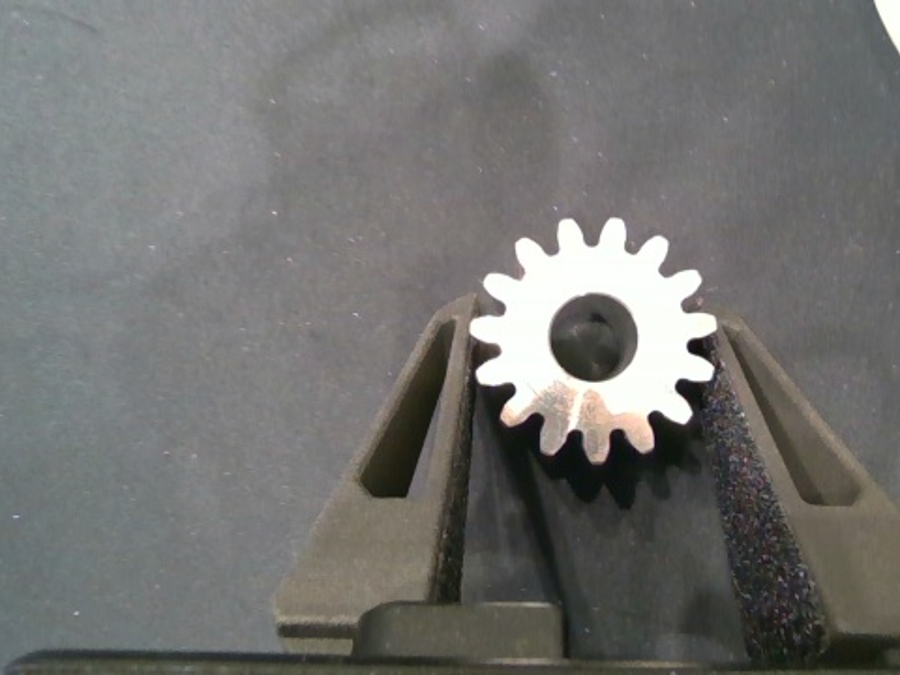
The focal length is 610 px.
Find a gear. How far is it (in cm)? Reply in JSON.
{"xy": [593, 330], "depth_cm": 12.5}
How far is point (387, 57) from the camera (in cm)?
13.8
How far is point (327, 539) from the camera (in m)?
0.071
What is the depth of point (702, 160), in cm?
13.4
